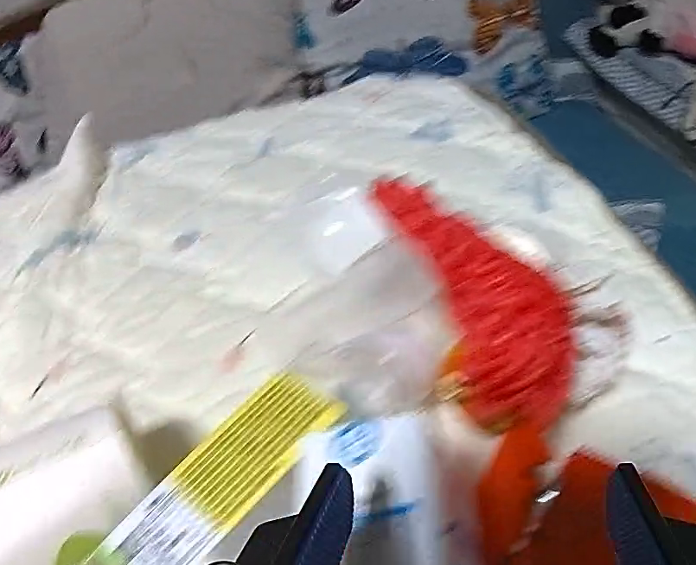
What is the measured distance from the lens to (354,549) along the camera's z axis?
12.6 cm

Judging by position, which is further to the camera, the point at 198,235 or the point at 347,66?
the point at 347,66

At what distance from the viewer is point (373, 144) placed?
44.4cm

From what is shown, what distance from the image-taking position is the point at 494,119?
1.514 feet

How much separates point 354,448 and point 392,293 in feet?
0.25

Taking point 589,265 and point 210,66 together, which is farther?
point 210,66

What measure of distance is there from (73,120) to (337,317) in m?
1.06

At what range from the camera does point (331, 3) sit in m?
1.01

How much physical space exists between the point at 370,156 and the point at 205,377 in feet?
0.77

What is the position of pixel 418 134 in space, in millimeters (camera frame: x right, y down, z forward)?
(57, -129, 449)

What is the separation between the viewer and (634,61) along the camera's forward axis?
1.04 metres

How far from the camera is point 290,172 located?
42.4cm

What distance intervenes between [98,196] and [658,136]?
3.551ft

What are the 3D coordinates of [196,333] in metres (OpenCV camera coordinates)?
(-0.088, 0.027, 0.299)

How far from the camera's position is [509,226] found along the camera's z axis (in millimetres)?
337

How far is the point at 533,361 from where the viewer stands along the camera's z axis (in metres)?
0.17

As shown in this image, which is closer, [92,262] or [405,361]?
[405,361]

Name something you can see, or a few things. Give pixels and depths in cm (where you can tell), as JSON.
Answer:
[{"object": "white quilt", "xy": [45, 288], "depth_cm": 34.6}, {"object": "white paper cup", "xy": [45, 496], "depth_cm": 16.9}, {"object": "clear plastic bottle", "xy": [382, 314]}, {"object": "yellow-striped wrapper", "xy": [235, 470], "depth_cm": 17.0}, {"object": "red fringed cloth", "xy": [494, 306], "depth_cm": 17.4}]
